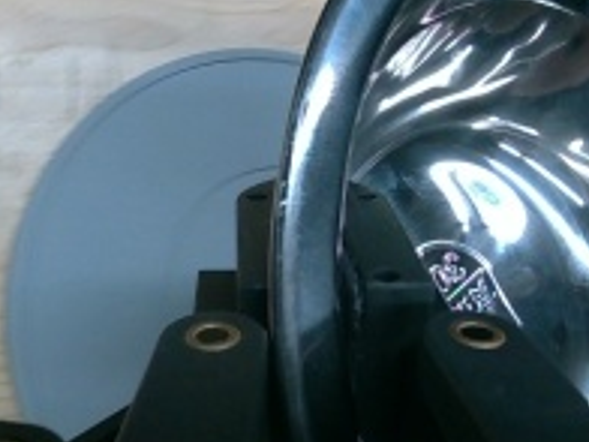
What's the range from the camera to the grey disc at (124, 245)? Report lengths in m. approximately 0.170 metres
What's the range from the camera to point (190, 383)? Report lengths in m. approximately 0.069 metres
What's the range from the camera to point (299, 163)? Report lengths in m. approximately 0.084 metres
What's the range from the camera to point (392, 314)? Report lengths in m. approximately 0.082 metres
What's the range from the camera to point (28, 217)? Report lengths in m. approximately 0.161 metres
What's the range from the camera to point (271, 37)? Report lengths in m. approximately 0.208 metres
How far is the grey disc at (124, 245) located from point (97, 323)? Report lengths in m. approximately 0.022 metres
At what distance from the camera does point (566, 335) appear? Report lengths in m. approximately 0.159 metres
